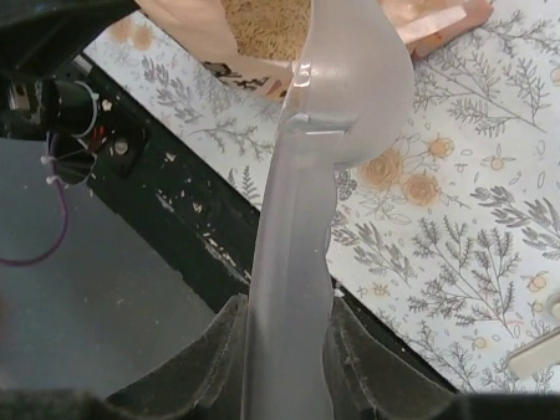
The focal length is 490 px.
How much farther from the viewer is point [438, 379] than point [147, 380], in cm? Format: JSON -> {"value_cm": 33.7}
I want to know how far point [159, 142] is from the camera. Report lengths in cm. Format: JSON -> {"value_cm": 56.7}
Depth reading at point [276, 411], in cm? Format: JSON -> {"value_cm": 11.9}
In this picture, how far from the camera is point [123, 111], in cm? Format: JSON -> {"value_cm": 58.0}
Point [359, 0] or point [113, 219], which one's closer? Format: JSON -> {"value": "point [359, 0]"}
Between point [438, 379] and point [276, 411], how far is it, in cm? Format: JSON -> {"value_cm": 34.6}
